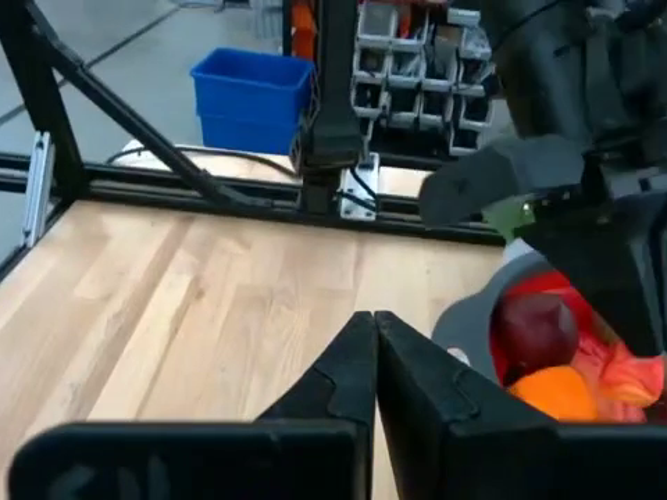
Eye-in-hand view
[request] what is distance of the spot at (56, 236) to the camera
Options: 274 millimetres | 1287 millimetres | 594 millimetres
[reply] 594 millimetres
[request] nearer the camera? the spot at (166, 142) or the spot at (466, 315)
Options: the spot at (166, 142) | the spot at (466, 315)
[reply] the spot at (466, 315)
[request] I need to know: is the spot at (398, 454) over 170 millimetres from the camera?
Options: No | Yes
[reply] No
